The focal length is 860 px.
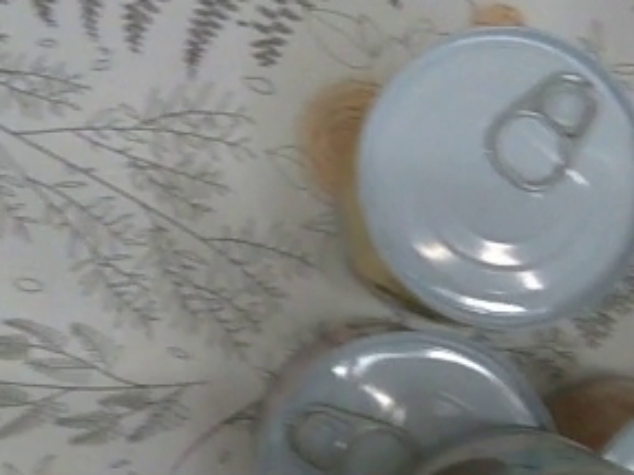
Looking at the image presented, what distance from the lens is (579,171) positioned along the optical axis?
8.29 inches

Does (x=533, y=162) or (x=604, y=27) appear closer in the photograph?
(x=533, y=162)

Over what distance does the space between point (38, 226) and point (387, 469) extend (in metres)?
0.13

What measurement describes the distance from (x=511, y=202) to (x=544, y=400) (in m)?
0.09

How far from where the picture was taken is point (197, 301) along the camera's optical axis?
26.0cm

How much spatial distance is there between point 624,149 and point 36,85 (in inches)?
6.65

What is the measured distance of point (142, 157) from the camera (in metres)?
0.26

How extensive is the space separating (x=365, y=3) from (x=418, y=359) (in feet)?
0.41

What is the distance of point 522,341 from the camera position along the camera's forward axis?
266mm

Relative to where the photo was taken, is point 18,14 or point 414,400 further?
point 18,14

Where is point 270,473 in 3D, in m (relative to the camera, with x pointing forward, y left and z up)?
(0.198, 0.011, -0.055)

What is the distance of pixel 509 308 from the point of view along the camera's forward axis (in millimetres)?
206

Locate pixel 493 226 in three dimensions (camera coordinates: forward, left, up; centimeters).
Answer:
(20.7, -4.3, 0.3)

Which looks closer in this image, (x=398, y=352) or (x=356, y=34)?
(x=398, y=352)

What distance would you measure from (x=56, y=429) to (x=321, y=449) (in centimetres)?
9.4

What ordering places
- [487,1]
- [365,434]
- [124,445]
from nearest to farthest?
[365,434], [124,445], [487,1]

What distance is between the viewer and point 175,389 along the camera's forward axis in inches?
10.14

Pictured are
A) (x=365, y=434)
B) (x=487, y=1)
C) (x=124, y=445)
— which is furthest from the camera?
(x=487, y=1)

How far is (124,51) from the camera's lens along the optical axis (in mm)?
266

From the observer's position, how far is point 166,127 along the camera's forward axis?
0.27m

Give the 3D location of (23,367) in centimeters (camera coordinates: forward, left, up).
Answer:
(25.5, 8.5, -3.8)

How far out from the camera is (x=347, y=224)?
26.6 cm

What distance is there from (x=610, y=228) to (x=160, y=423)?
140 mm
